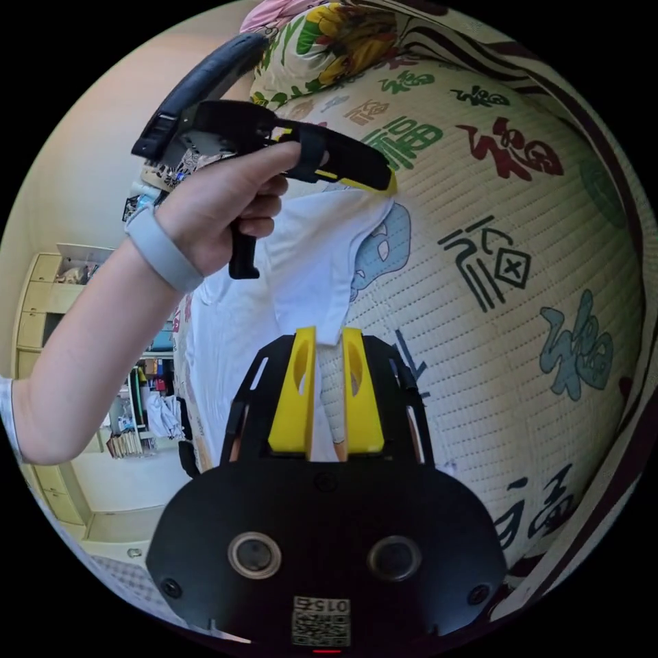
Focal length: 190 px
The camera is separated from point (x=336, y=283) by 0.195 meters.
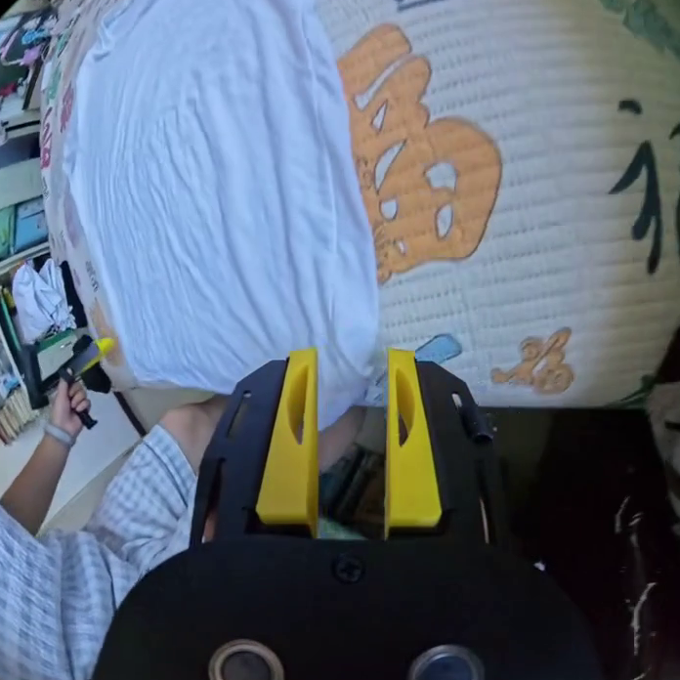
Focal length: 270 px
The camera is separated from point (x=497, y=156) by 0.116 meters.
